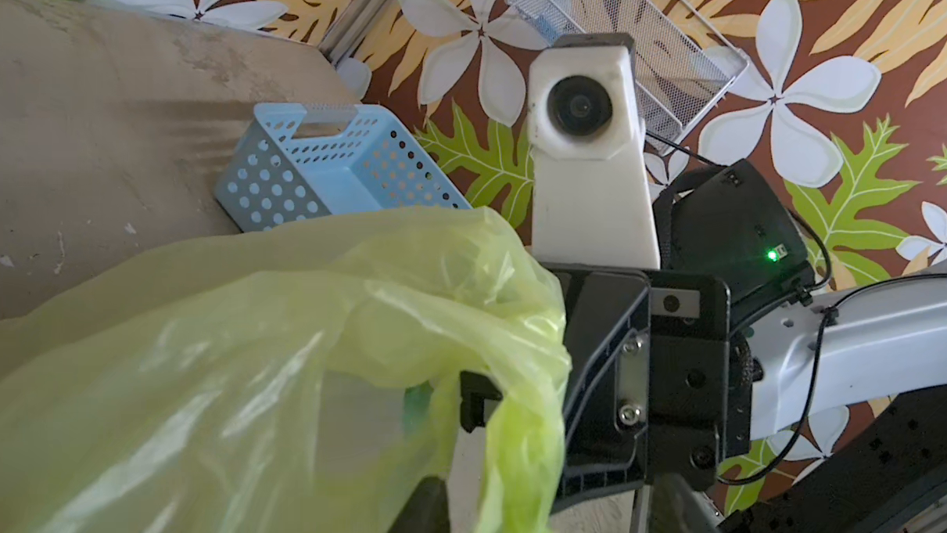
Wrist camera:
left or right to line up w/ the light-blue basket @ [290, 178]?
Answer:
Left
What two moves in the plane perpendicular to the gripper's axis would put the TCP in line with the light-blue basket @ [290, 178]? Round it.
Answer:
Left by 20 centimetres; down by 7 centimetres
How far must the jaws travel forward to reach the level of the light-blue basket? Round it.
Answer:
31 centimetres
